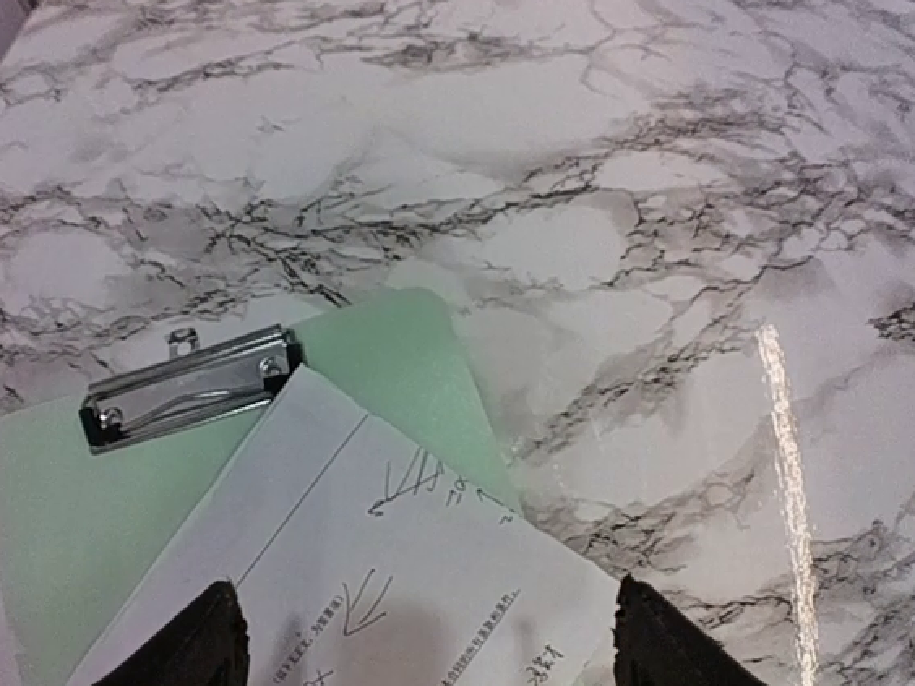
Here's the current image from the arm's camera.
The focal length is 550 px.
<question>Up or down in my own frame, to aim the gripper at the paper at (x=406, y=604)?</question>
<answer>down</answer>
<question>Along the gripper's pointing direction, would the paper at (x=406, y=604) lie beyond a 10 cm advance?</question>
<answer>no</answer>
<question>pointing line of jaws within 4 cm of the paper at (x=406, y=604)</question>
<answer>no</answer>
